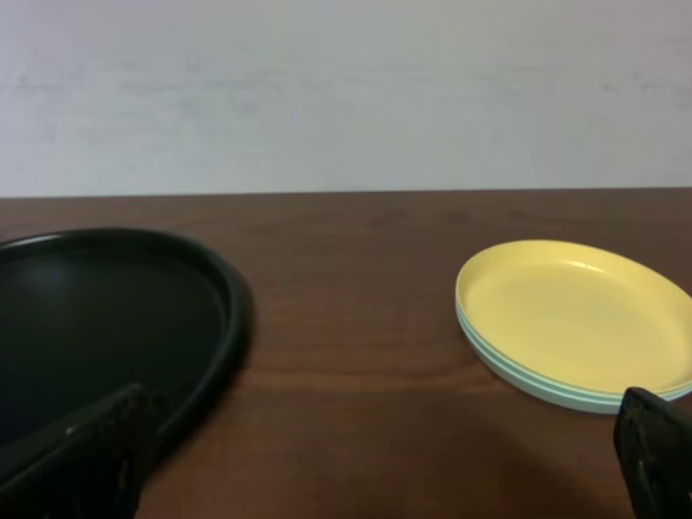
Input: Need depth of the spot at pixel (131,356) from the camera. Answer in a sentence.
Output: Along the camera's viewing axis, the spot at pixel (131,356) is 365 mm out.
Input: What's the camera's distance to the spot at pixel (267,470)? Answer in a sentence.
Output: In this image, the depth of the spot at pixel (267,470) is roughly 276 mm.
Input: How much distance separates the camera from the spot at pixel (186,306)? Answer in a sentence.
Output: The z-distance from the camera to the spot at pixel (186,306) is 416 mm.
